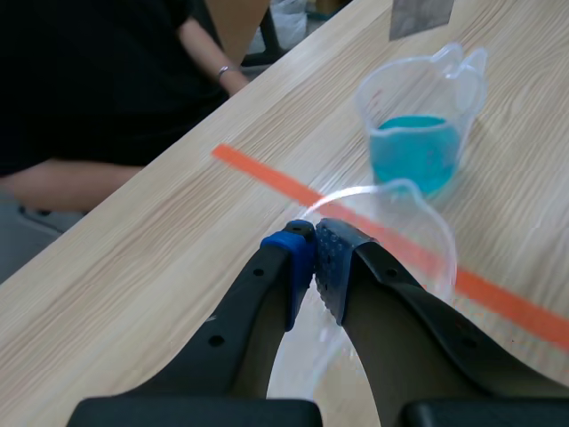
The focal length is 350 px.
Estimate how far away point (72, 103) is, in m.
0.52
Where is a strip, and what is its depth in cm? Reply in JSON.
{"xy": [538, 320], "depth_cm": 23.4}
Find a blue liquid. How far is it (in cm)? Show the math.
Position in the image: (423, 157)
Edges: (370, 148), (457, 157)
Size in the image = √((457 − 370)² + (157 − 148)²) = 87 px
Physical size ≈ 7.0 cm
Distance = focal length × physical size / size in the image = 350 × 7.0 / 87 = 28.2 cm
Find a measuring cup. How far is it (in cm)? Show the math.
Position in the image: (420, 104)
Edges: (416, 57), (447, 181)
Size in the image = √((447 − 416)² + (181 − 57)²) = 128 px
Physical size ≈ 10.9 cm
Distance = focal length × physical size / size in the image = 350 × 10.9 / 128 = 29.8 cm
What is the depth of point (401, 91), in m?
0.32
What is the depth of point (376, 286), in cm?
8.7
